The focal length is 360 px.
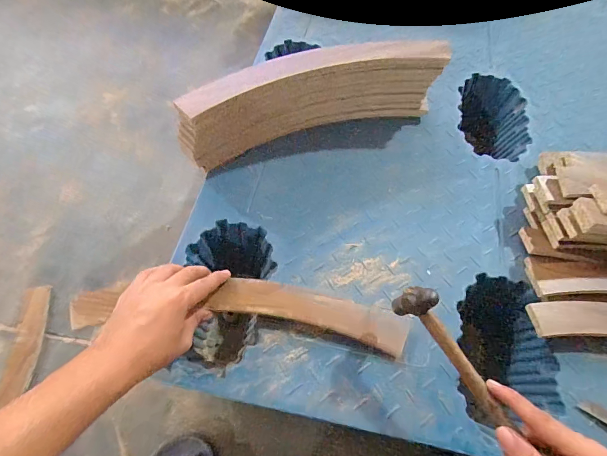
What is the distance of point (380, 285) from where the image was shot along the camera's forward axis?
1.760 ft

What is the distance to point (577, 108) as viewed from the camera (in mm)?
750

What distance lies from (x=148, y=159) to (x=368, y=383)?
2.218ft

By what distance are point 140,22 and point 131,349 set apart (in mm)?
1031

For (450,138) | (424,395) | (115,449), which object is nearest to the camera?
(424,395)

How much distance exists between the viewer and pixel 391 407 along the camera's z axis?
46.2cm

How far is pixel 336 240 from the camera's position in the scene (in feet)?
1.889

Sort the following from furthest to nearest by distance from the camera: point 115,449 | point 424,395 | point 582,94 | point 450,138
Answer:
point 582,94, point 450,138, point 115,449, point 424,395

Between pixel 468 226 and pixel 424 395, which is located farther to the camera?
pixel 468 226

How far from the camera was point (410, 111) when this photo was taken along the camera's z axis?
2.214 feet

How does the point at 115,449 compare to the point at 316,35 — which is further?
the point at 316,35

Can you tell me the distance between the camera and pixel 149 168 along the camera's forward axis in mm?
821

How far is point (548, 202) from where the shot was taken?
1.763ft

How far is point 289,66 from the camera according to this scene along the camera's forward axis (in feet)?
1.809

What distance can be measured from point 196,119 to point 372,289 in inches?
13.86

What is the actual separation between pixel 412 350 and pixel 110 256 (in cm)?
56.1

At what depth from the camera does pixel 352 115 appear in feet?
2.219

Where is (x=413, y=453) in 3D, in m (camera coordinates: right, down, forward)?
(0.166, 0.339, 0.542)

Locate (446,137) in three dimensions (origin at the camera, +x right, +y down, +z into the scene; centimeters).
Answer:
(26.7, -16.9, 67.4)

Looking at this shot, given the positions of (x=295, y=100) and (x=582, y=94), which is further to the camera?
(x=582, y=94)

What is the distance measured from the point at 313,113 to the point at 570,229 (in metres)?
0.436

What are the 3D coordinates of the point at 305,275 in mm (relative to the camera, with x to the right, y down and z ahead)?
(4, 72, 540)

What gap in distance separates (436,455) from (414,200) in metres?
0.396
